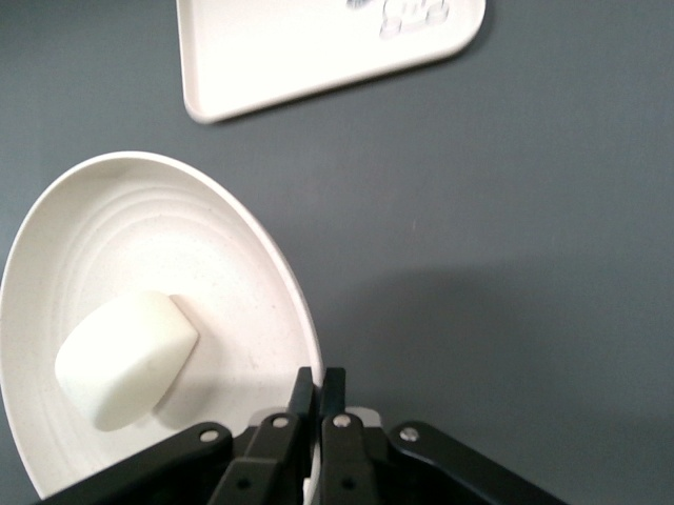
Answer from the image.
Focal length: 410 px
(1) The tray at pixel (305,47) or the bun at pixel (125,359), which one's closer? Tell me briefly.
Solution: The closer one is the bun.
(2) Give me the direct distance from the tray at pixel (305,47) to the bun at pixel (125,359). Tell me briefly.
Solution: Around 13.0 inches, point to point.
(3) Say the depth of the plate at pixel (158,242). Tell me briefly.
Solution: 7.3 inches or so.
